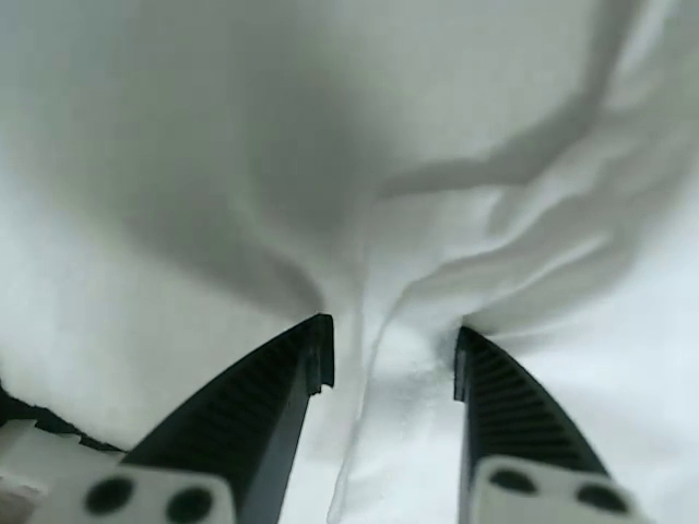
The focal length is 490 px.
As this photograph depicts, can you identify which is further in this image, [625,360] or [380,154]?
[625,360]

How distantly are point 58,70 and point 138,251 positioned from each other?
0.139 ft

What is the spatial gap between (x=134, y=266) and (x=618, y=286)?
114 millimetres

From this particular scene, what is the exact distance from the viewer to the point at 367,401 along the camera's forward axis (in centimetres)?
14.5

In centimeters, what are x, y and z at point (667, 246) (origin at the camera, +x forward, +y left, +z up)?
(10.2, -6.4, 0.3)

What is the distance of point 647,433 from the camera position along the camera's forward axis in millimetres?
138

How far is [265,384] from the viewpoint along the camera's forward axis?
3.97 inches

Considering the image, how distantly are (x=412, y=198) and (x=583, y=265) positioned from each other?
41 mm

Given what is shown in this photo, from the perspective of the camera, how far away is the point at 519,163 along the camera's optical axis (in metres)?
0.097

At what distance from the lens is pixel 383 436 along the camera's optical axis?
0.154 metres

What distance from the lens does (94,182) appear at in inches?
4.27

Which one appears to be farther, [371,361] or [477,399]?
[371,361]

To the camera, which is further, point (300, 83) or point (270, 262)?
point (270, 262)

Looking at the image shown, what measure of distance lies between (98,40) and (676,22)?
9.9 centimetres

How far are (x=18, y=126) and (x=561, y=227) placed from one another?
11.4 cm

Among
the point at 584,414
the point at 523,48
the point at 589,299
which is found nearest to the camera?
the point at 523,48

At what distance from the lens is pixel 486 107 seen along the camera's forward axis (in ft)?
0.297

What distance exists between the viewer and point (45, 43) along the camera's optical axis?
3.55 inches

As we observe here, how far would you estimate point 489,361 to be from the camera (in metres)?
0.110

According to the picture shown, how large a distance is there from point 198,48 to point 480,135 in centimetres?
5.4

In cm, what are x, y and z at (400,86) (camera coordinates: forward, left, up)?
(9.0, -0.7, 3.2)

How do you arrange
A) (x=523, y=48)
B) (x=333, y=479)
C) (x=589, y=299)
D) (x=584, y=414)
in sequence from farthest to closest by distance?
(x=333, y=479), (x=584, y=414), (x=589, y=299), (x=523, y=48)

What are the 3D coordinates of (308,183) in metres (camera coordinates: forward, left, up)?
(0.105, 0.011, 0.017)
